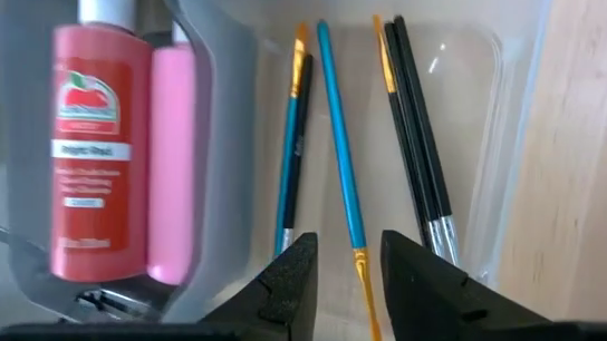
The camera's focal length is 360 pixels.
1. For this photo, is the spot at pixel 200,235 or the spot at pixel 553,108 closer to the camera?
spot at pixel 553,108
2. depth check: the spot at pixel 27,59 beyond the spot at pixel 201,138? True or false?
True
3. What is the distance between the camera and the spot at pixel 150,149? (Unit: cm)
20.6
